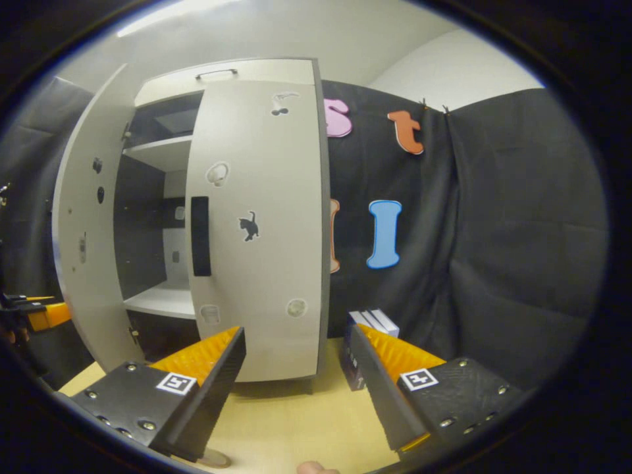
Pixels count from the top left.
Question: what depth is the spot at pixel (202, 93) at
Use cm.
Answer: 36.1 cm

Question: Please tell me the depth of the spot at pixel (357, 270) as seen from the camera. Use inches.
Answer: 32.3 in

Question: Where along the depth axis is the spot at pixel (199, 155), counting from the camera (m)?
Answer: 0.364 m

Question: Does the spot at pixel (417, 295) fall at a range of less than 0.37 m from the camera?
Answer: No

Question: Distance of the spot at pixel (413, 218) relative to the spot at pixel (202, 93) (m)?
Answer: 0.898 m

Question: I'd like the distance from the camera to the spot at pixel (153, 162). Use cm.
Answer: 43.8 cm

